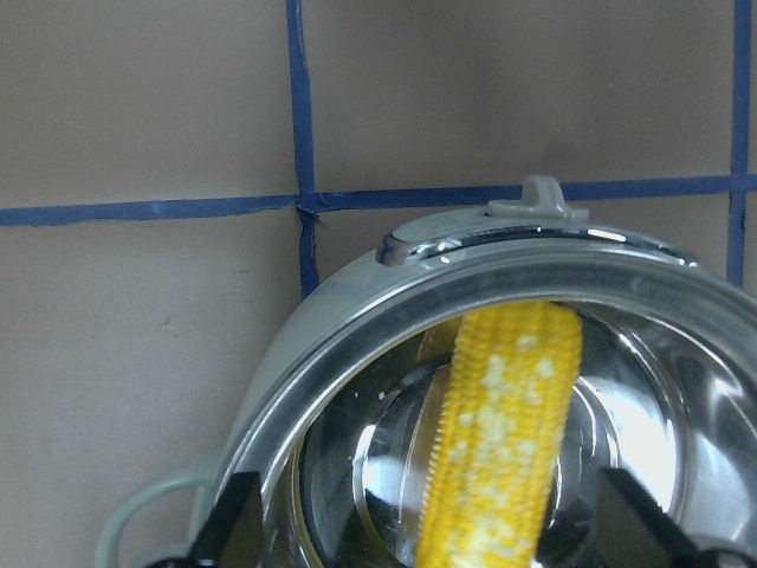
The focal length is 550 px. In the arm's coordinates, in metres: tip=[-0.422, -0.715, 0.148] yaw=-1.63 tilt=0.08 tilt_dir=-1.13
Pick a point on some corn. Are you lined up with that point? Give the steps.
Corn: at (516, 357)
Where the gripper would land: (395, 390)
Offset right in the image ≈ 0.045 m
Offset up in the image ≈ 0.025 m
Image right, in the arm's axes = (cos(yaw), sin(yaw)) = (cos(-1.63), sin(-1.63)) = (-0.059, -0.998)
Image up, in the arm's axes = (-sin(yaw), cos(yaw)) = (0.998, -0.059)
Move = offset right · image right + offset up · image up = 0.045 · (-0.059, -0.998) + 0.025 · (0.998, -0.059) = (0.022, -0.046) m
New position = tip + move = (-0.422, -0.715) + (0.022, -0.046) = (-0.400, -0.761) m
Distance to move = √(0.022² + (-0.046)²) = 0.051 m
Lined up (within 0.02 m)? 0.051 ≥ 0.02, so no
